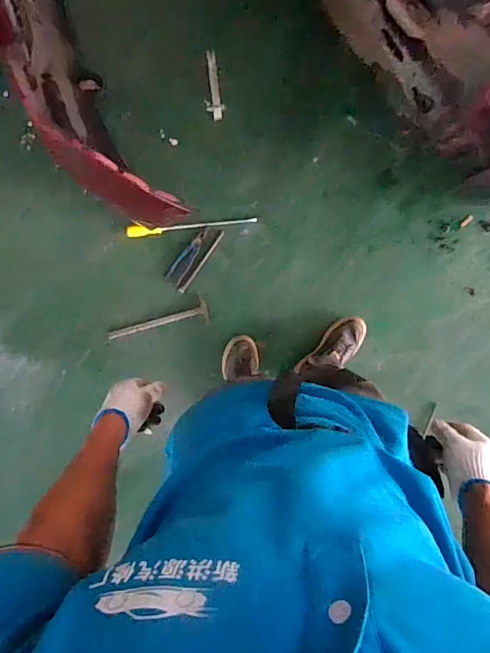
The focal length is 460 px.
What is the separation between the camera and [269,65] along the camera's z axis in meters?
1.328

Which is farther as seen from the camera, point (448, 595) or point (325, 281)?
point (325, 281)

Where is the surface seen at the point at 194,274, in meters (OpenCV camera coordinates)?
(-0.156, -0.159, 1.401)

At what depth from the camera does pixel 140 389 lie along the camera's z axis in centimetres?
68.8

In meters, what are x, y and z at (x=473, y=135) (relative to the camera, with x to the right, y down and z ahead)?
(0.459, -0.385, 0.924)

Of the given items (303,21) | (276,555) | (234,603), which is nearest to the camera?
(234,603)

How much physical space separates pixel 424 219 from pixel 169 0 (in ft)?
3.128

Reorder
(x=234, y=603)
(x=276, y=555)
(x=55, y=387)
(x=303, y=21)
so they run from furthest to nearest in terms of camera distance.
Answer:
(x=55, y=387), (x=303, y=21), (x=276, y=555), (x=234, y=603)

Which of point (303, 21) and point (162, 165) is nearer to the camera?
point (303, 21)

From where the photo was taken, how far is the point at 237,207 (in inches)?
57.52

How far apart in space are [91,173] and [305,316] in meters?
0.763

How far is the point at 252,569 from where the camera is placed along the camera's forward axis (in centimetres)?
24.9

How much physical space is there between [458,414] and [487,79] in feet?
3.292

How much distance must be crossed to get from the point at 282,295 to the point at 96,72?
0.858 meters

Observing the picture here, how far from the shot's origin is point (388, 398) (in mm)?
1464

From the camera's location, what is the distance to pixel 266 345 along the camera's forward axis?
1462mm

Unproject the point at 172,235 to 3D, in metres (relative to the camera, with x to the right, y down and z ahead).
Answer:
(-0.219, -0.274, 1.368)

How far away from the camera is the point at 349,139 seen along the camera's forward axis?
130.2 cm

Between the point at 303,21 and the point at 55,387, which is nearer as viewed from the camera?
the point at 303,21

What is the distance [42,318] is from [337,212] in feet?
3.140

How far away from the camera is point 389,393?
1.463 meters

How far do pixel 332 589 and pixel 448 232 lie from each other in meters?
1.406

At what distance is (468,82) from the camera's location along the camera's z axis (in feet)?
2.780
